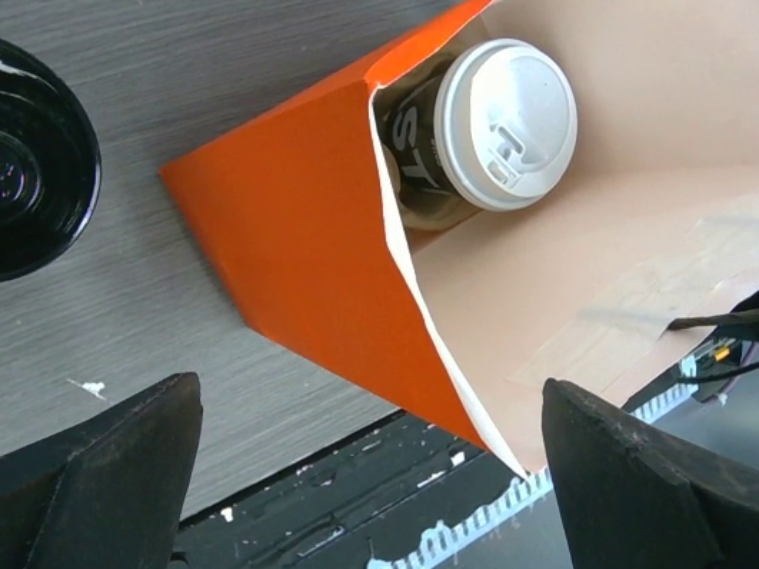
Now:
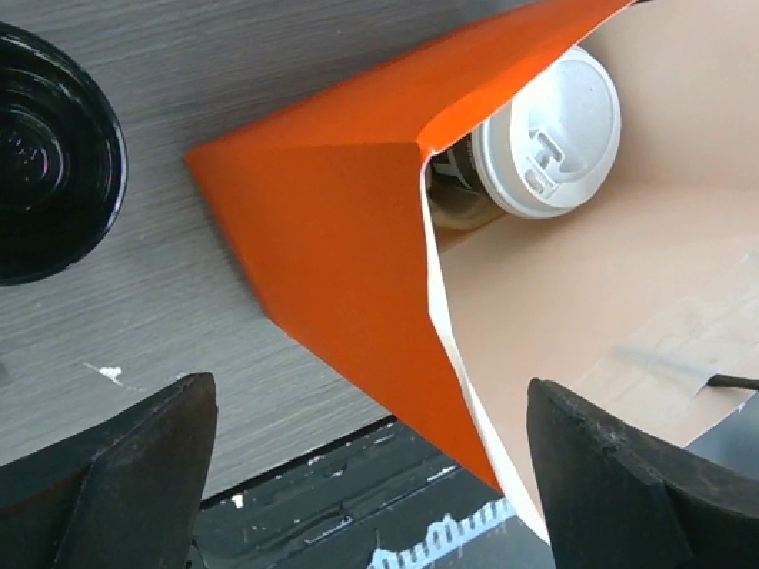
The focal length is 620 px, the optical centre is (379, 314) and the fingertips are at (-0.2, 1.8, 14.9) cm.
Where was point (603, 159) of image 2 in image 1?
[563, 149]
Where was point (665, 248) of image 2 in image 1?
[627, 227]
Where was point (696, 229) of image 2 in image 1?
[656, 208]
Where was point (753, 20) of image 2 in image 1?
[690, 8]
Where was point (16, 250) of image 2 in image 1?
out of view
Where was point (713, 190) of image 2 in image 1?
[670, 173]
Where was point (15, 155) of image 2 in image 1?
out of view
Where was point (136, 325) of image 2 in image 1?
[117, 339]
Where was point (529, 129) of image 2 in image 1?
[489, 123]
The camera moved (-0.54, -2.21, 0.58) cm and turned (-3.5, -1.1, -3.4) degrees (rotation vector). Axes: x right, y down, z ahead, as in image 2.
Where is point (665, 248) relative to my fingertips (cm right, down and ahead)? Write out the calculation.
In image 1: (627, 227)
Lens distortion: small
With the camera's turn undone = (627, 227) rotated by (3.5, 1.1, 3.4) degrees = (649, 203)
Parallax in y = 203 - 248 = -45 px
Pixels from centre = 203 - 314 = -111 px
Depth = (focal length * move down - pixels from centre * move ahead) / parallax = (620 * (-2.21) - (-111) * 0.58) / (-45) = (-1370.2 - (-64.38)) / (-45) = -1305.82 / (-45) = 29.0 cm
Right of the camera = (x - centre x) * depth / focal length = (665 - 379) * 29.0 / 620 = 13.4 cm
Down from the camera = (y - centre y) * depth / focal length = (248 - 314) * 29.0 / 620 = -3.1 cm
Offset = (right, down, depth) - fingertips = (13.4, -3.1, 29.0) - (-0.2, 1.8, 14.9) = (13.6, -4.9, 14.1) cm
Is that point where the fingertips would close? no
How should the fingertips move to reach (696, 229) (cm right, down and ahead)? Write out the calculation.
In image 1: (656, 208)
Lens distortion: small
With the camera's turn undone = (656, 208) rotated by (3.5, 1.1, 3.4) degrees = (681, 185)
Parallax in y = 185 - 229 = -44 px
Pixels from centre = 185 - 314 = -129 px
Depth = (focal length * move down - pixels from centre * move ahead) / parallax = (620 * (-2.21) - (-129) * 0.58) / (-44) = (-1370.2 - (-74.82)) / (-44) = -1295.38 / (-44) = 29.4 cm
Right of the camera = (x - centre x) * depth / focal length = (696 - 379) * 29.4 / 620 = 15.0 cm
Down from the camera = (y - centre y) * depth / focal length = (229 - 314) * 29.4 / 620 = -4.0 cm
Offset = (right, down, depth) - fingertips = (15.0, -4.0, 29.4) - (-0.2, 1.8, 14.9) = (15.2, -5.8, 14.5) cm
Is that point where the fingertips would close? no
